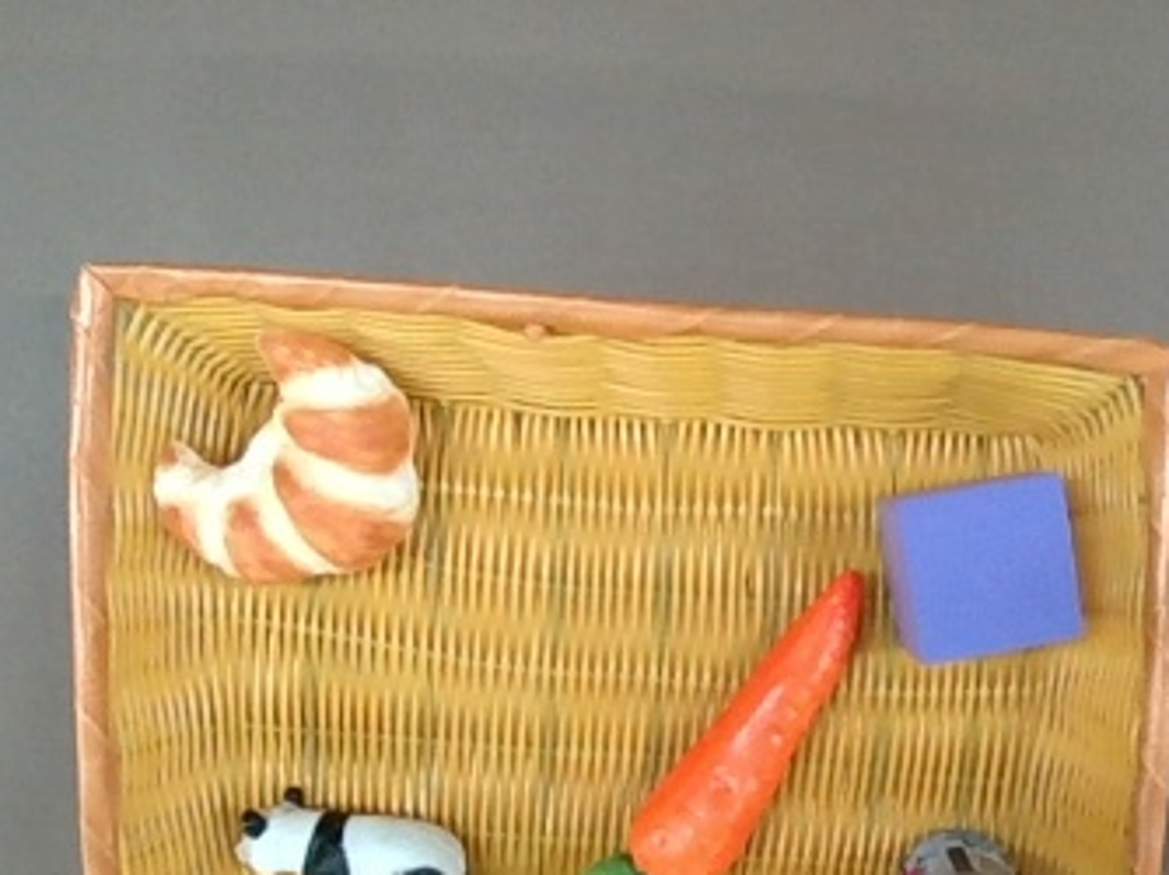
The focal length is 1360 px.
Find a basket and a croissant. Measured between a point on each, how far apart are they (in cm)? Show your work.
Basket: pixel (649, 477), depth ≈ 54.3 cm
Croissant: pixel (323, 488), depth ≈ 49.2 cm
Offset in the image plane ≈ 11.4 cm
Depth offset = 54.3 − 49.2 = 5.1 cm
Total distance = √(offset in the image plane² + depth offset²) = √(11.4² + 5.1²) = 12.5 cm
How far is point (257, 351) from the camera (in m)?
0.51
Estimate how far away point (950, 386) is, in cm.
50.7
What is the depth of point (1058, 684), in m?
0.54
